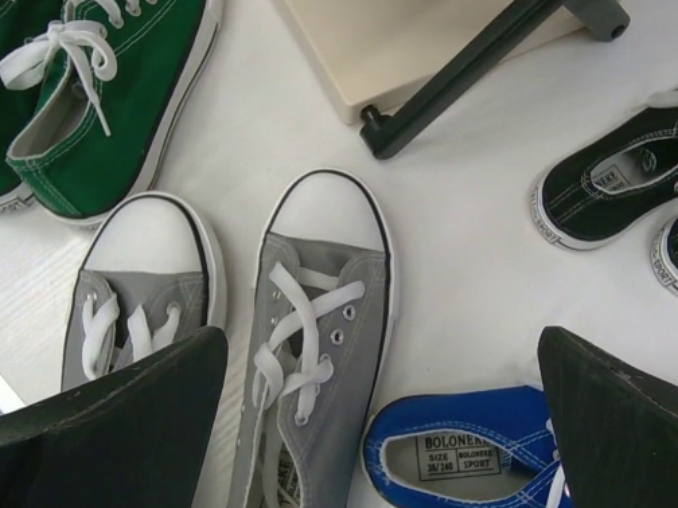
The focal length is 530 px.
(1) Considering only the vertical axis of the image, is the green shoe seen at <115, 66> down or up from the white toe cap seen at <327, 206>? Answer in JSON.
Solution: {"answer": "up"}
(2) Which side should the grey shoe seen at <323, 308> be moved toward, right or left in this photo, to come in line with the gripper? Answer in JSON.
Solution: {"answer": "right"}
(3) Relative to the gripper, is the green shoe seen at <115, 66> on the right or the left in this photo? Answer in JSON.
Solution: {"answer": "left"}
